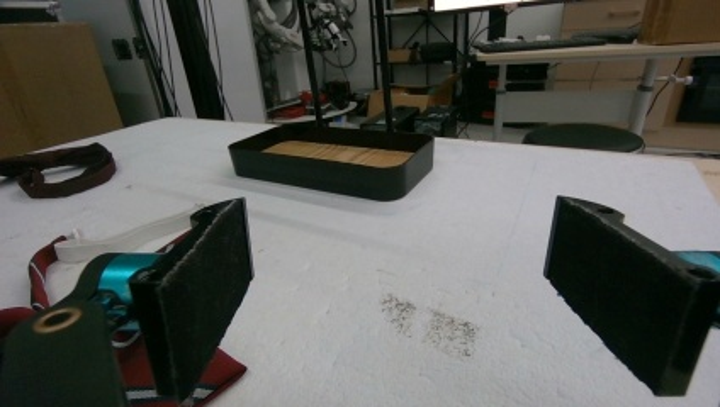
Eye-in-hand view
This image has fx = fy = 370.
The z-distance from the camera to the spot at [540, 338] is 16.7 cm.
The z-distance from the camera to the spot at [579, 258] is 8.9 cm.
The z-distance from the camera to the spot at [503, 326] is 17.4 cm.
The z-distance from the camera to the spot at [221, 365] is 16.5 cm.
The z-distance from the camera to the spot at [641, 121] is 158.5 cm.
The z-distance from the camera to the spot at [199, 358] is 7.3 cm.
